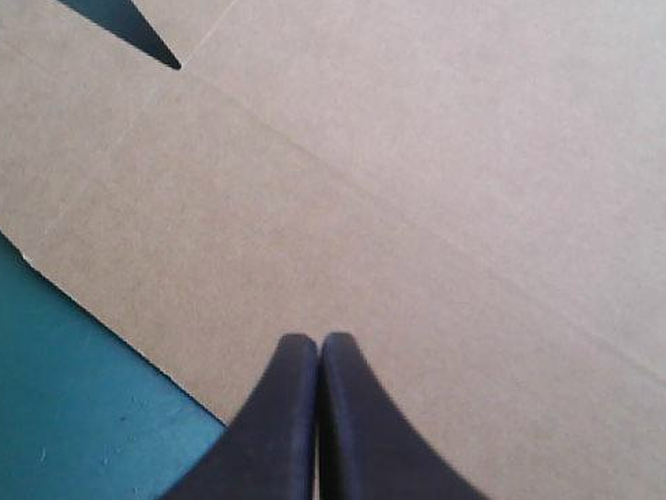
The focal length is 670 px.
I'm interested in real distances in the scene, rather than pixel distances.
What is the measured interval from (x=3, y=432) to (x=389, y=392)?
13.9 cm

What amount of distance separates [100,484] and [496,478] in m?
0.136

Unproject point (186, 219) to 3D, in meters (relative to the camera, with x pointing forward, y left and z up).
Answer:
(0.284, 0.062, 0.013)

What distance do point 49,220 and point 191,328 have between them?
80 millimetres

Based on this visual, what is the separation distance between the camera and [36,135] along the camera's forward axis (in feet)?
0.987

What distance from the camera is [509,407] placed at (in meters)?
0.256

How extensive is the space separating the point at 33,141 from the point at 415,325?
18.8cm

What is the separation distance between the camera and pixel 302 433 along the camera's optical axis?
0.286ft

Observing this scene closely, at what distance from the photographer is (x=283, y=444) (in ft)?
0.275

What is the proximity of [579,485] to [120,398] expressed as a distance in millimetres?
165

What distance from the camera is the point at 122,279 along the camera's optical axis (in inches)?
10.66

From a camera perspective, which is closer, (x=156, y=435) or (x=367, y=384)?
(x=367, y=384)

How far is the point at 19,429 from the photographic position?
0.242m

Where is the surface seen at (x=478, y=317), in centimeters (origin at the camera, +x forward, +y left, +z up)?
(27.1, -5.7, -2.6)

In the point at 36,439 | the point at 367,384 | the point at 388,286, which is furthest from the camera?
the point at 388,286

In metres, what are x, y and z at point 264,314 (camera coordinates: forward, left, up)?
(0.266, 0.027, -0.025)

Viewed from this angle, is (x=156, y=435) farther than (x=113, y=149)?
No

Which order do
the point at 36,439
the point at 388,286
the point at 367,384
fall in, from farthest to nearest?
1. the point at 388,286
2. the point at 36,439
3. the point at 367,384

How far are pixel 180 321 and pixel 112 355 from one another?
0.028m

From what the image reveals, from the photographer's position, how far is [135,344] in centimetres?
25.8

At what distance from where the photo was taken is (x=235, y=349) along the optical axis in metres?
0.262

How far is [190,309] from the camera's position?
26.6cm
